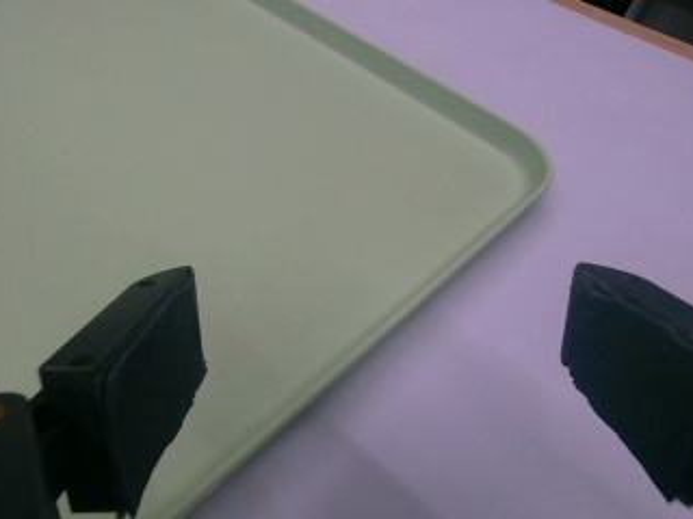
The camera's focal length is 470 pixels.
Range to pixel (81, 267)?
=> Roughly 16.3 cm.
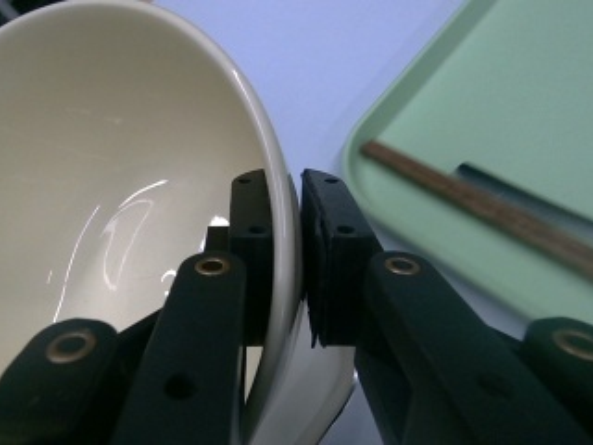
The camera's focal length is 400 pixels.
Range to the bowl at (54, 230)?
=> Roughly 16.9 cm.
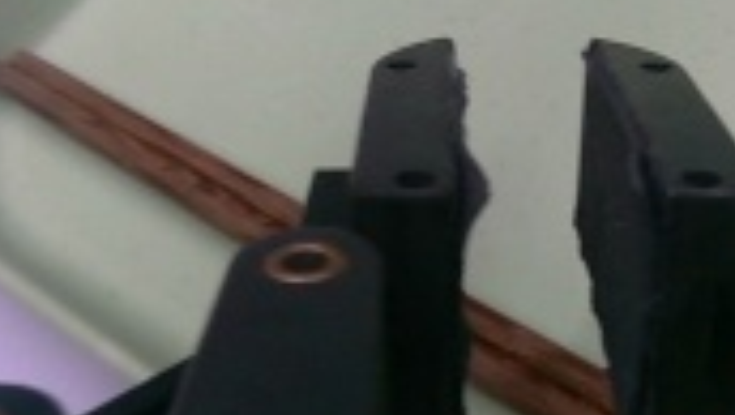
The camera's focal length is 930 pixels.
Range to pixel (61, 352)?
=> Roughly 15.5 cm.
